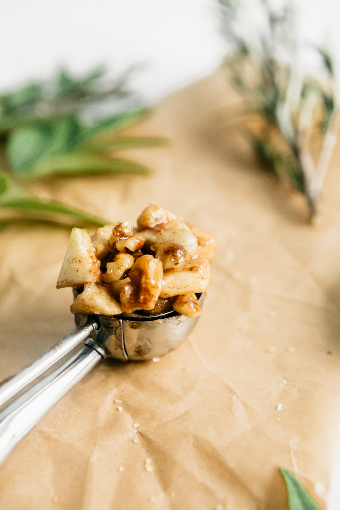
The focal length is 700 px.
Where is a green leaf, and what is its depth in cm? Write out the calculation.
Pixel: (83, 165)
Edge pixels: (30, 169), (145, 167)
Size in the image = √((145 - 30)² + (169 - 167)²) = 115 px
Real size ≈ 5.6 cm
Distance = focal length · real size / size in the image = 700 · 5.6 / 115 = 34.1 cm
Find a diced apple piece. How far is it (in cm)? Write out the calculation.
Pixel: (79, 261)
Edge pixels: (75, 287), (84, 229)
Size in the image = √((84 - 75)² + (287 - 229)²) = 59 px
Real size ≈ 1.8 cm
Distance = focal length · real size / size in the image = 700 · 1.8 / 59 = 21.4 cm
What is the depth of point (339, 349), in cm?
25.4
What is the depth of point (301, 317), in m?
0.27
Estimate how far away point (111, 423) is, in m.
0.23
